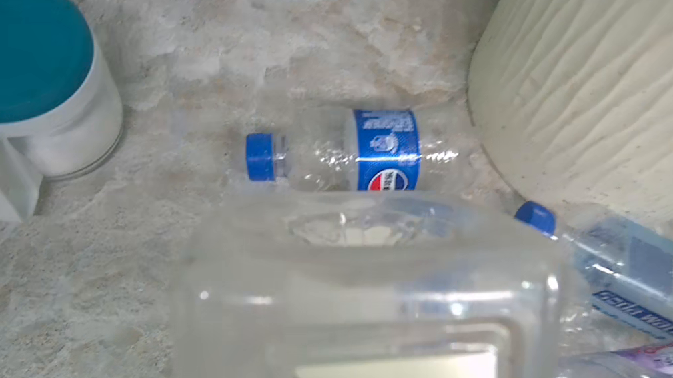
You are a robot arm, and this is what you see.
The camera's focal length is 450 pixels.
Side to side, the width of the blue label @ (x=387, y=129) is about 1.6 inches.
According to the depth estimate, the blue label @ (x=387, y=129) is 11.5 inches from the camera.
